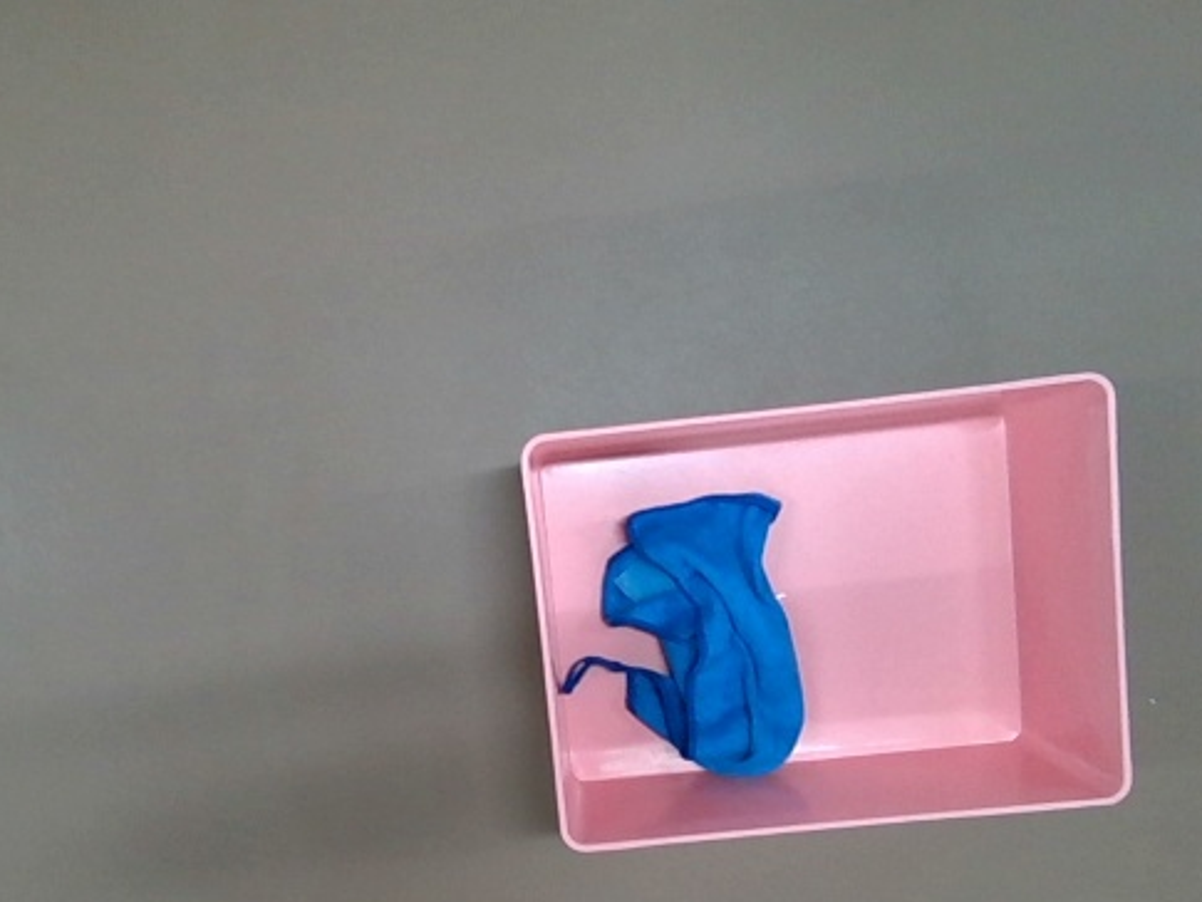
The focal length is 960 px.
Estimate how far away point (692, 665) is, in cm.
61.9
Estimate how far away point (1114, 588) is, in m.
0.534
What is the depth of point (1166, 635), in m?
0.618
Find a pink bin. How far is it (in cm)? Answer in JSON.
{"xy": [947, 536], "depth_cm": 62.3}
